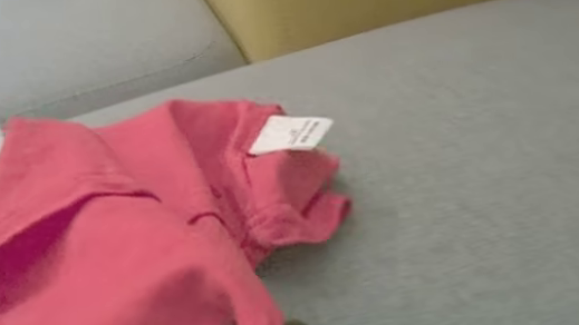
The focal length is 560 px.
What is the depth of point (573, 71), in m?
0.311
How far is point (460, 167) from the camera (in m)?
0.260
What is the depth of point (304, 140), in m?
0.216
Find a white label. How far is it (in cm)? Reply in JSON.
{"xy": [292, 133], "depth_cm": 22.2}
